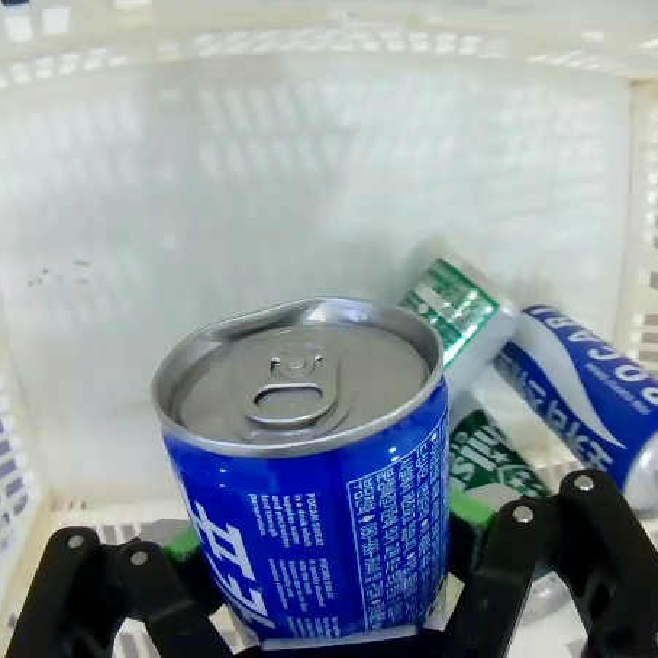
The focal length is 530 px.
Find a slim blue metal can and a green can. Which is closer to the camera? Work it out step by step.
Slim blue metal can: pixel (310, 506), depth ~ 8.2 cm
Green can: pixel (463, 310), depth ~ 22.8 cm
Compare the depths: 8.2 < 22.8
Closer: slim blue metal can
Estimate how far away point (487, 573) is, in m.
0.086
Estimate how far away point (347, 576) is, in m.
0.087
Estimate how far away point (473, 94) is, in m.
0.240
